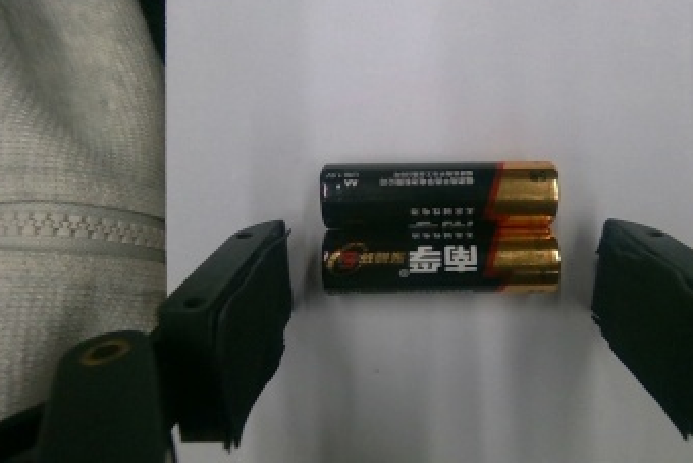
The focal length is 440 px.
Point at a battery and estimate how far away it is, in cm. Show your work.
Position in the image: (459, 192)
Endpoints: (321, 194), (557, 194)
Apparent size = 557 - 321 = 236 px
Physical size ≈ 4.9 cm
Depth = focal length * physical size / apparent size = 440 * 4.9 / 236 = 9.1 cm
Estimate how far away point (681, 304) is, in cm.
6.6
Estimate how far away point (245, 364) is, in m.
0.07
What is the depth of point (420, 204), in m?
0.09
